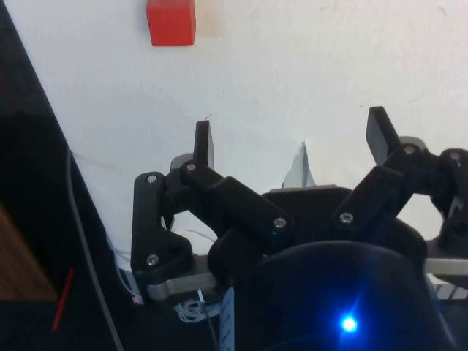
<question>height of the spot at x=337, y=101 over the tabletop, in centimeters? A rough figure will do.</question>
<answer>0</answer>
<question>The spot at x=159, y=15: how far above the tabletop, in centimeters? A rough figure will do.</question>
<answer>5</answer>
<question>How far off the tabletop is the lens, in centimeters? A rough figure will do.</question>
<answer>53</answer>
